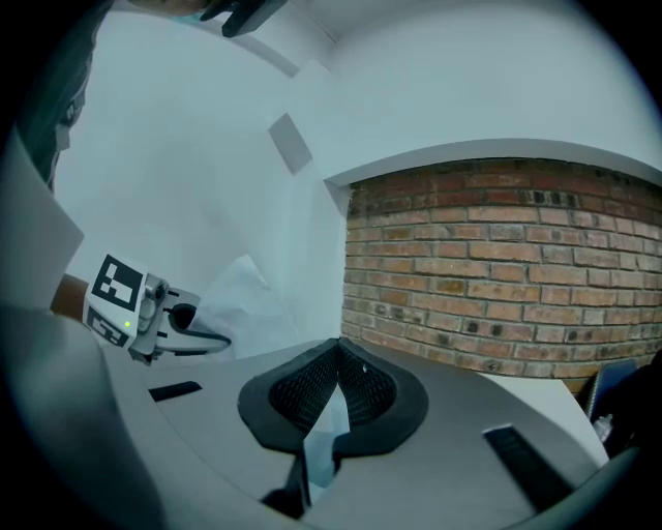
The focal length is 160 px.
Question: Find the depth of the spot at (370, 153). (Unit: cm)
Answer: It's roughly 45.9 cm from the lens.

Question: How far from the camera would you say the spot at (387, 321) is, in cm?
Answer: Its depth is about 55.3 cm.

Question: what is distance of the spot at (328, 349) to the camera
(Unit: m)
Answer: It's 0.090 m away.

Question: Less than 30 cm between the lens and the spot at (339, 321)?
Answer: no

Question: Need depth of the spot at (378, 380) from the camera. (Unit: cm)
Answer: Its depth is about 6.5 cm.

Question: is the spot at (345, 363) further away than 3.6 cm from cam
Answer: yes

